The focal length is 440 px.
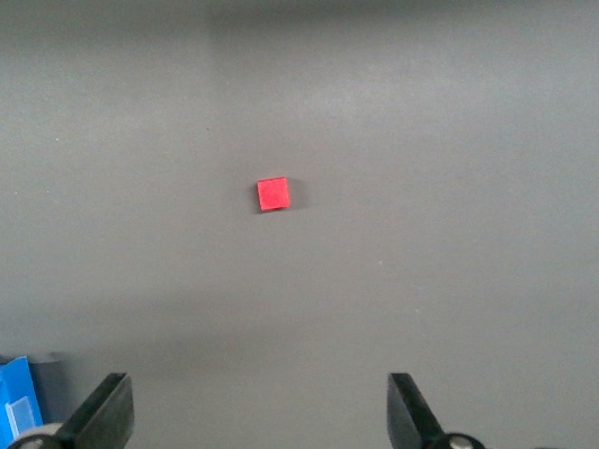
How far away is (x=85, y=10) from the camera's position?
0.531 metres

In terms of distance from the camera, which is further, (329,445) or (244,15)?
(329,445)

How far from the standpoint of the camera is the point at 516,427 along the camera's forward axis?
64.1 cm

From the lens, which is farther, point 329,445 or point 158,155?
point 329,445

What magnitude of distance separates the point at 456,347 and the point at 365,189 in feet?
0.853

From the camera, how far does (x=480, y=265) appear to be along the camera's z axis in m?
0.602

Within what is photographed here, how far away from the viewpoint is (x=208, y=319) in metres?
0.596

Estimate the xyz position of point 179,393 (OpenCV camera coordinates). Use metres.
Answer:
(-0.172, 0.242, 0.610)

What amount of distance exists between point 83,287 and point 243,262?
0.223 m

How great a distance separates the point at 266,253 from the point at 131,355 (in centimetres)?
24.1

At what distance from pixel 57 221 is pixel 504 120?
0.602m

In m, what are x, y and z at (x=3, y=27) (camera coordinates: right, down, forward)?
(-0.369, -0.246, 0.528)

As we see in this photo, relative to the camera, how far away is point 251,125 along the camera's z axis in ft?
1.839

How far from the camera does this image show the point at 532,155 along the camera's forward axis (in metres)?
0.583

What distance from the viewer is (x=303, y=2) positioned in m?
0.542

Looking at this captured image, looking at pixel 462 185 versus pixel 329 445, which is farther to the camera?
pixel 329 445

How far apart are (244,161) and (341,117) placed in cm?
13.7

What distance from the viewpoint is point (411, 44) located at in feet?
1.823

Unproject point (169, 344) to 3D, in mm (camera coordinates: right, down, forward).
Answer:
(-183, 169, 598)

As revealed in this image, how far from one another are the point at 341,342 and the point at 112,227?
0.351m

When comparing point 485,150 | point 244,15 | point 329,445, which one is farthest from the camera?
point 329,445

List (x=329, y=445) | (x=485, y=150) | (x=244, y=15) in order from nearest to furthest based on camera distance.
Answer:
(x=244, y=15)
(x=485, y=150)
(x=329, y=445)

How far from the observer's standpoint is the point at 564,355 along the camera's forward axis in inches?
24.69
